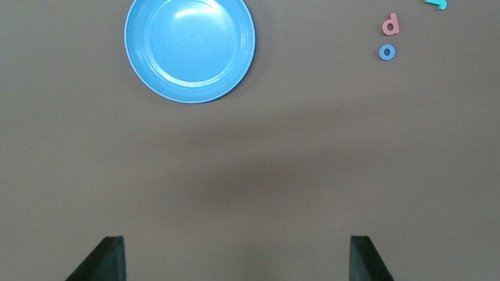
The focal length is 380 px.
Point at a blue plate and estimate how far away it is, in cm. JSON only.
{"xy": [188, 29], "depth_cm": 59.3}
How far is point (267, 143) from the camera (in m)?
0.633
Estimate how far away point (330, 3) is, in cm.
59.2
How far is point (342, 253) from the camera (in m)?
0.669
